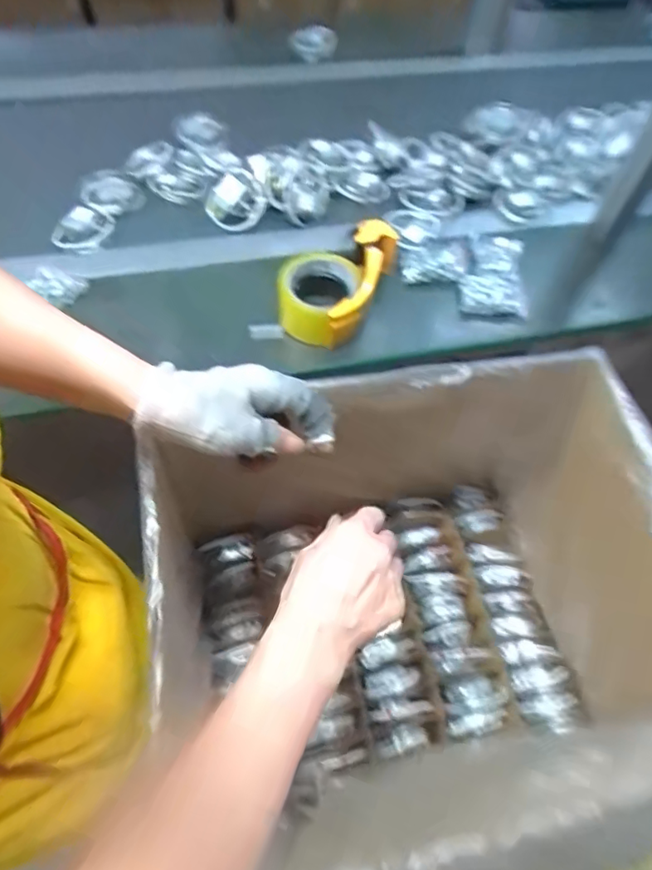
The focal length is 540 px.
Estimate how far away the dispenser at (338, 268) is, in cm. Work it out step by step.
Opposite edges: (377, 218), (308, 345)
Real span ~ 18.0 cm
Span in pixels = sqrt((377 - 308)**2 + (345 - 218)**2) = 145 px
Depth = focal length * real span / span in pixels = 540 * 18.0 / 145 = 67.0 cm
